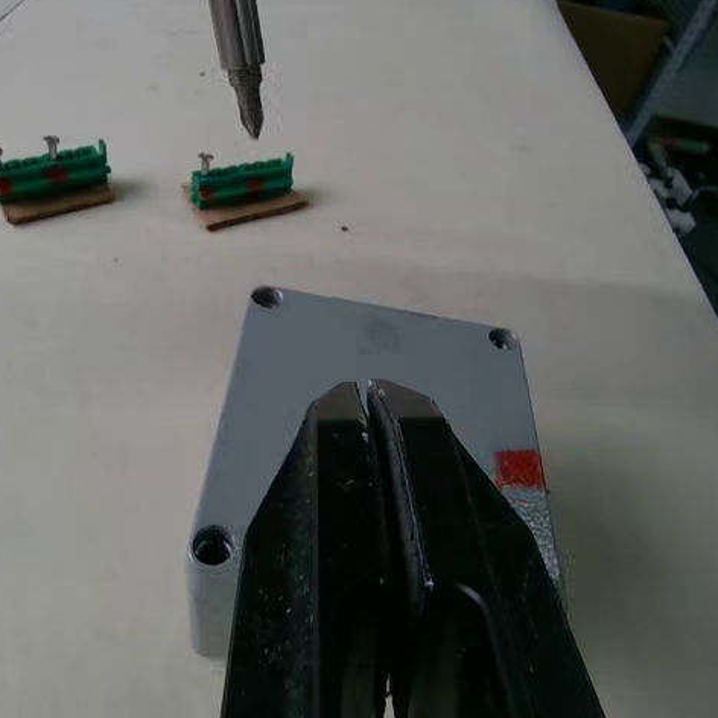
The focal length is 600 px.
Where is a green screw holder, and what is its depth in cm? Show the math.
Location: (257, 180)
Edge pixels: (191, 192), (291, 173)
Size in pixels = √((291 − 191)² + (192 − 173)²) = 102 px
Real size ≈ 4.6 cm
Depth = focal length × real size ÷ size in pixels = 600 × 4.6 ÷ 102 = 27.1 cm
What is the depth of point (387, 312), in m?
0.16
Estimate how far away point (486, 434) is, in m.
0.14
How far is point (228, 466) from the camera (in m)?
0.12
